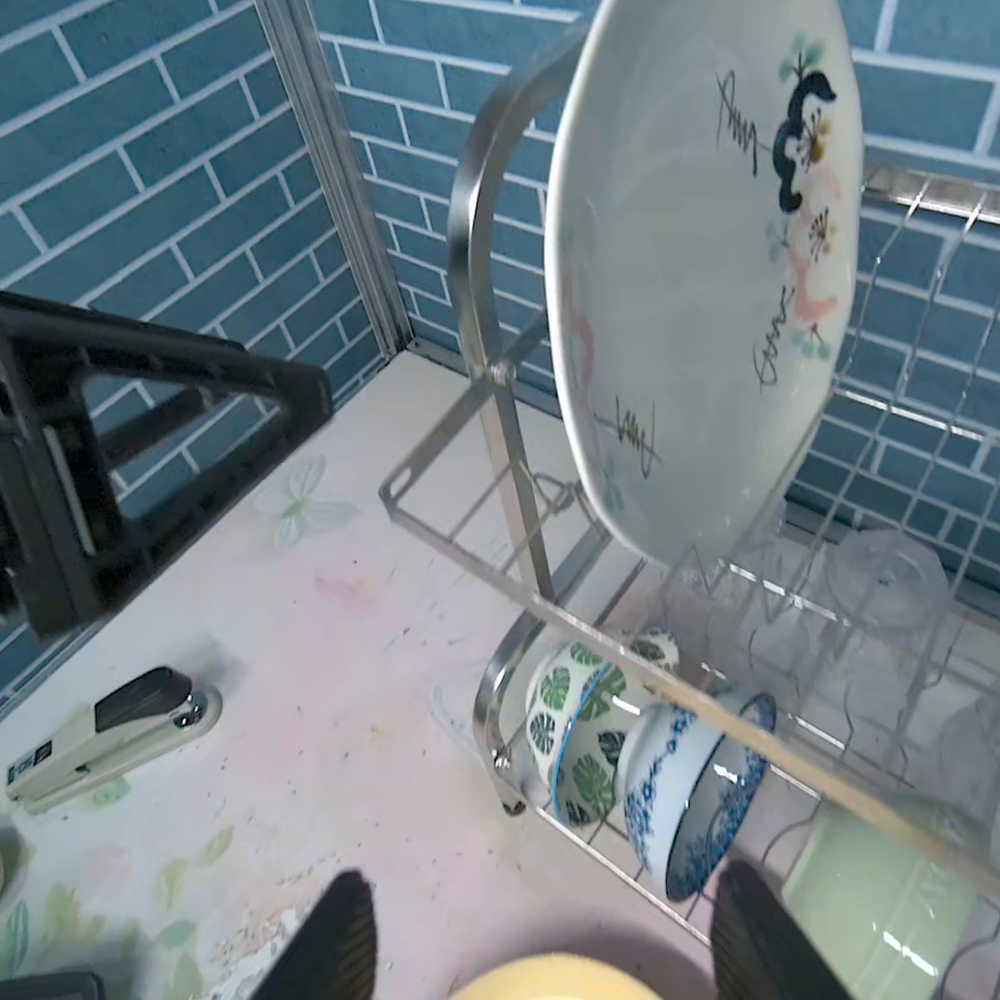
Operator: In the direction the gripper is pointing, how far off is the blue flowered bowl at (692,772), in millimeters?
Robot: 196 mm.
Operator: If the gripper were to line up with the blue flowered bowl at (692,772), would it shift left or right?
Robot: Right.
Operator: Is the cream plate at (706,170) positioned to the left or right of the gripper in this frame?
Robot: Right.
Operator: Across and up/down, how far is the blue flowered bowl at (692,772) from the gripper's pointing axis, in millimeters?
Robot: 83 mm right; 186 mm down.
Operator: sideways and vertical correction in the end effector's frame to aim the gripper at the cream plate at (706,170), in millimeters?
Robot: 62 mm right; 74 mm up.
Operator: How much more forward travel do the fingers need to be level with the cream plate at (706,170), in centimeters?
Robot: 19.6 cm.
